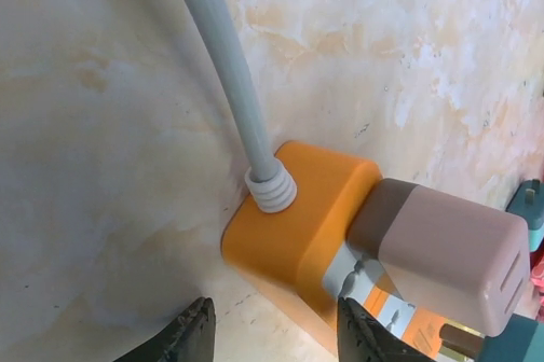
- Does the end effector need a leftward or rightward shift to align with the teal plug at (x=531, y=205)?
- Right.
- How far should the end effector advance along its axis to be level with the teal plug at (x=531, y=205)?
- 0.183 meters.
